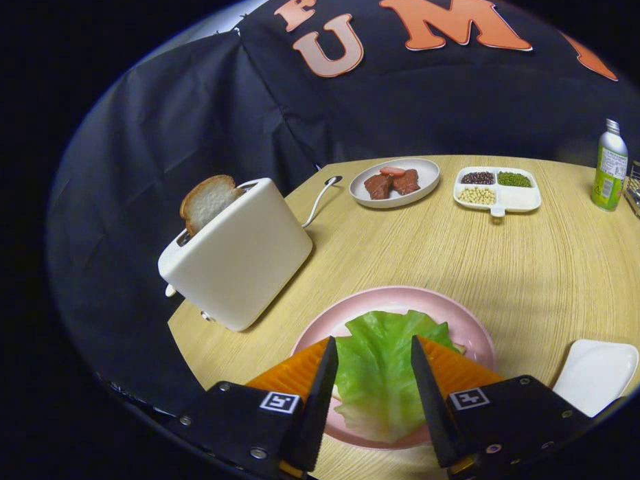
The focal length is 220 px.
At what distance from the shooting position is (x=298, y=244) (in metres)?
0.362

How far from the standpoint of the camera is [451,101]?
0.437 meters

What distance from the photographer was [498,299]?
0.177 metres

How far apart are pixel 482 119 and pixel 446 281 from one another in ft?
1.805

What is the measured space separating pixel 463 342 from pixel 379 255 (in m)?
0.194

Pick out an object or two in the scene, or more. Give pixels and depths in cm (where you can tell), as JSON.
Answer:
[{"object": "pink plate", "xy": [402, 296], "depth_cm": 21.7}, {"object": "bread slice", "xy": [207, 201], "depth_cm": 27.0}, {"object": "white toaster", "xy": [244, 257], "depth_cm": 29.5}, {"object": "green bottle", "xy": [609, 166]}, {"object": "green leafy lettuce leaf", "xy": [378, 362], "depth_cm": 16.1}, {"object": "white rectangular tray", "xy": [597, 372]}]

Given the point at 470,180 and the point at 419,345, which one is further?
the point at 470,180

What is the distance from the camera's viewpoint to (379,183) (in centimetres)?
44.3

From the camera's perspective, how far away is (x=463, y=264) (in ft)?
0.772

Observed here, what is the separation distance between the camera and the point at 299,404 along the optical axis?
0.062 m

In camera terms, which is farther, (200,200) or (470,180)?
(470,180)

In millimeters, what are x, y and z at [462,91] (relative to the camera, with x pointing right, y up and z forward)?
(343, 477, 386)

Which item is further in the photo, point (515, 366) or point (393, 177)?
point (393, 177)

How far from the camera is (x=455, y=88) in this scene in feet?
1.293

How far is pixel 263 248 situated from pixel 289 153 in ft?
2.785

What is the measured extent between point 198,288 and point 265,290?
106mm

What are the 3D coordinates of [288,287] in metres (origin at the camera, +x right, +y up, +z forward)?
(-0.055, -0.087, 0.361)

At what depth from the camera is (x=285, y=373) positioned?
9.5 centimetres
